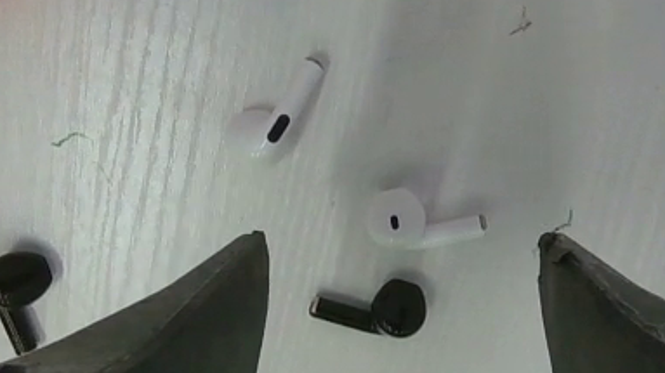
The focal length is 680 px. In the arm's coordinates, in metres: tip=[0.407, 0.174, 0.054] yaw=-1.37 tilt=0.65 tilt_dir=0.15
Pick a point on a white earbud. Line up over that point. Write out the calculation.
White earbud: pixel (398, 224)
Spot straight below the gripper: (398, 202)
Error right in the picture ≈ 0.000 m
Error up in the picture ≈ -0.006 m
Picture right, in the arm's axes = (cos(yaw), sin(yaw)) = (cos(-1.37), sin(-1.37)) = (0.199, -0.980)
Picture up, in the arm's axes = (-sin(yaw), cos(yaw)) = (0.980, 0.199)
Move = error right × picture right + error up × picture up = 0.000 × (0.199, -0.980) + (-0.006) × (0.980, 0.199) = (-0.006, -0.001) m
New position = tip + move = (0.407, 0.174) + (-0.006, -0.001) = (0.401, 0.173) m
Length of the move = √((-0.006)² + (-0.001)²) = 0.006 m
Lined up to begin with (within 0.02 m)? 0.006 < 0.02, so yes
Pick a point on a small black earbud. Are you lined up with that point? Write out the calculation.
Small black earbud: pixel (398, 311)
Spot straight below the gripper: (398, 202)
Error right in the picture ≈ 0.000 m
Error up in the picture ≈ -0.031 m
Picture right, in the arm's axes = (cos(yaw), sin(yaw)) = (cos(-1.37), sin(-1.37)) = (0.199, -0.980)
Picture up, in the arm's axes = (-sin(yaw), cos(yaw)) = (0.980, 0.199)
Move = error right × picture right + error up × picture up = 0.000 × (0.199, -0.980) + (-0.031) × (0.980, 0.199) = (-0.030, -0.006) m
New position = tip + move = (0.407, 0.174) + (-0.030, -0.006) = (0.377, 0.168) m
Length of the move = √((-0.030)² + (-0.006)²) = 0.031 m
Lined up (within 0.02 m)? 0.031 ≥ 0.02, so no
